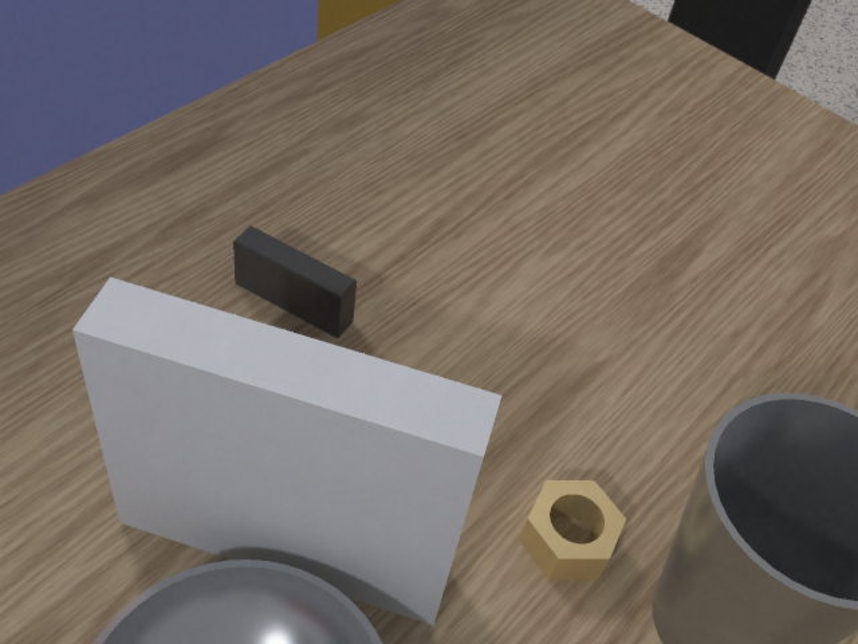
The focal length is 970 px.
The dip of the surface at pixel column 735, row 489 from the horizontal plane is 83 deg.
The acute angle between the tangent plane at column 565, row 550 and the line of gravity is 89 deg.
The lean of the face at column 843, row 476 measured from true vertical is 7 deg.
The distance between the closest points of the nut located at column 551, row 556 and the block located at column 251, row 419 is 3.6 cm.
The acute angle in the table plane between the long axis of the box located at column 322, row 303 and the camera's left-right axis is 30 deg.
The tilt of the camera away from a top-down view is 41 deg.
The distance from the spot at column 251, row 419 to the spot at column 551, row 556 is 15.6 cm.
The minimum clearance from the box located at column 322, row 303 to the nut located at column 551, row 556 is 13.2 cm.
